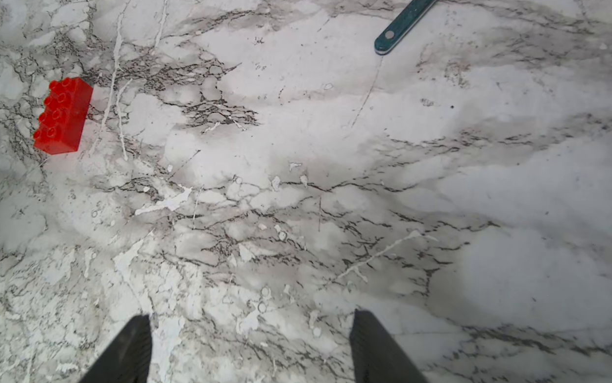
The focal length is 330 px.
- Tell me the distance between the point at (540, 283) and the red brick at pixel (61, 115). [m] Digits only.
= 0.344
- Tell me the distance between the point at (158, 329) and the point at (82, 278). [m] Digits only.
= 0.076
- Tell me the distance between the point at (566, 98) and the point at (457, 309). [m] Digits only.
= 0.127
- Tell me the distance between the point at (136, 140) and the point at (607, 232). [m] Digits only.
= 0.297
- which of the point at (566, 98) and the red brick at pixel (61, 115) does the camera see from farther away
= red brick at pixel (61, 115)
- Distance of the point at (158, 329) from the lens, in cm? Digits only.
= 20.9
